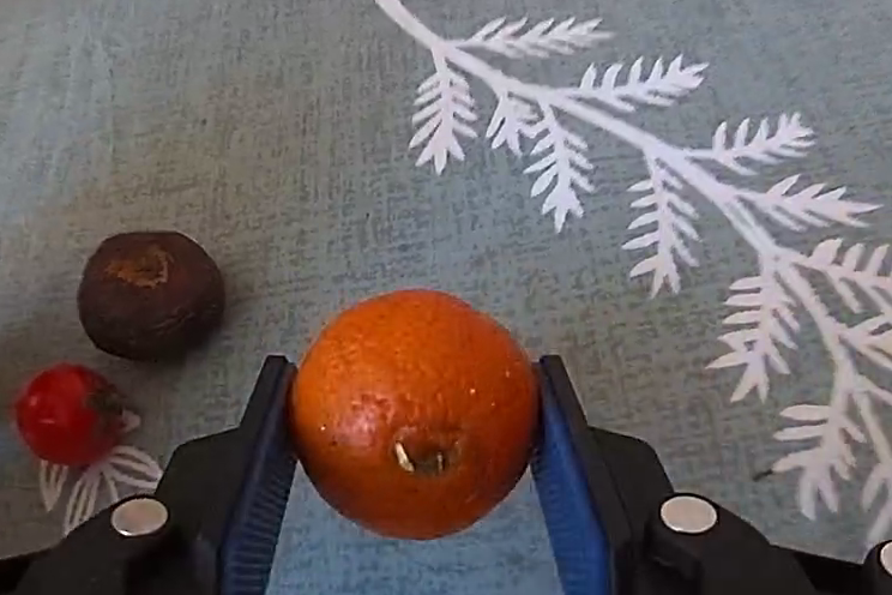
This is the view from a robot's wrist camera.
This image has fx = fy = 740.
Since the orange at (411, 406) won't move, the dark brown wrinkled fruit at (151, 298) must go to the right in the image to meet it.
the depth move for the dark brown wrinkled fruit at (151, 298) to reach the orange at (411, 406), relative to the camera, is closer
